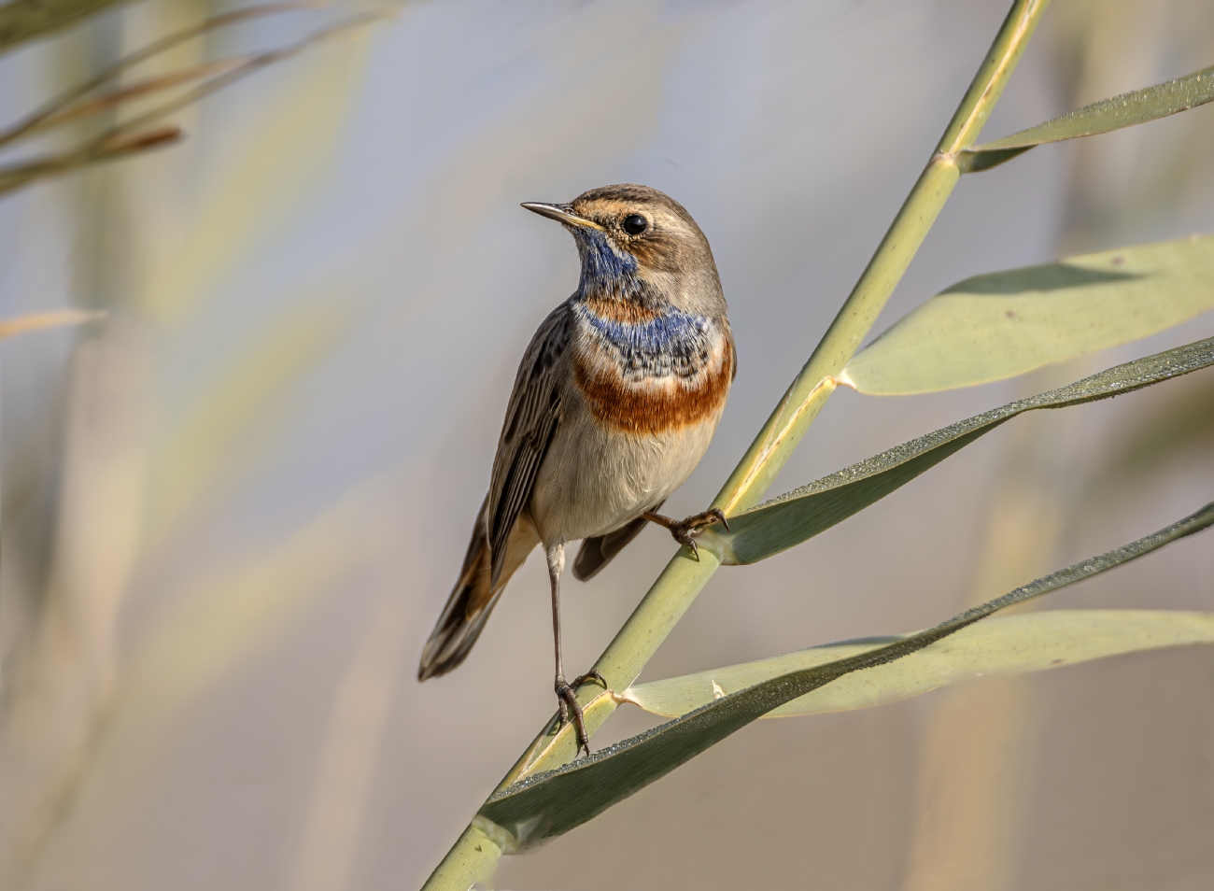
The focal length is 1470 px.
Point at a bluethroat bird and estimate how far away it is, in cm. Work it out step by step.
Position in the image: (602, 413)
Edges: (447, 671), (680, 209)
Size in pixels = √((680 - 447)² + (671 - 209)²) = 517 px
True size ≈ 11.3 cm
Distance = focal length · true size / size in pixels = 1470 · 11.3 / 517 = 32.1 cm
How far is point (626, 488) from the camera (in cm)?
32.1
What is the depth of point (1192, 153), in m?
0.32
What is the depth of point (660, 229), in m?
0.32
